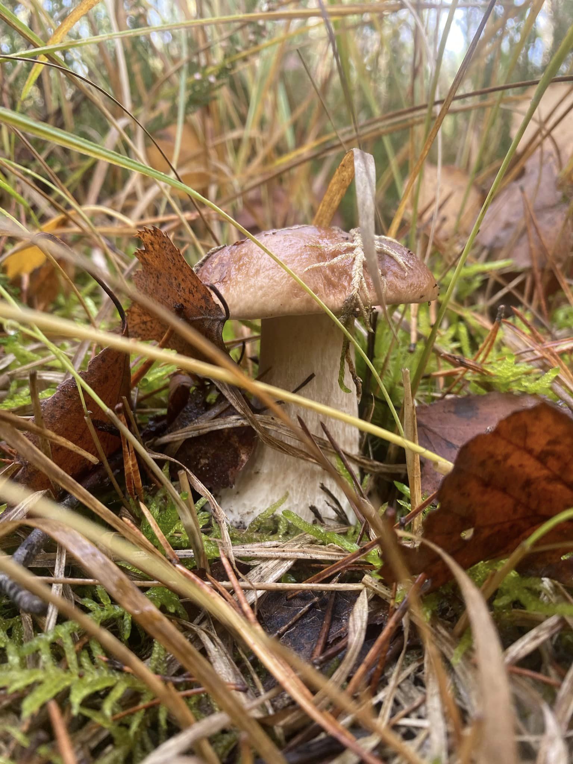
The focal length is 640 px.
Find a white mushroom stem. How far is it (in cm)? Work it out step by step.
Pixel: (287, 373)
Opposite edges: (279, 510), (316, 316)
Apparent size = √((316 - 279)² + (510 - 316)²) = 197 px
Actual size ≈ 6.4 cm
Distance from the camera = focal length × actual size / apparent size = 640 × 6.4 / 197 = 20.8 cm
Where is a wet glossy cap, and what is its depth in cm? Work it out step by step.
Pixel: (325, 280)
Opposite edges: (197, 274), (431, 274)
Apparent size = 431 - 197 = 234 px
Actual size ≈ 6.3 cm
Distance from the camera = focal length × actual size / apparent size = 640 × 6.3 / 234 = 17.2 cm
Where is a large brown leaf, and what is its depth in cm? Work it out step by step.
Pixel: (73, 418)
Opposite edges: (38, 489), (127, 325)
Apparent size = √((127 - 38)² + (489 - 325)²) = 187 px
Actual size ≈ 5.0 cm
Distance from the camera = focal length × actual size / apparent size = 640 × 5.0 / 187 = 17.1 cm
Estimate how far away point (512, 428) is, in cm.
13.0
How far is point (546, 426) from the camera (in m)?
0.13
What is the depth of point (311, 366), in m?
0.21
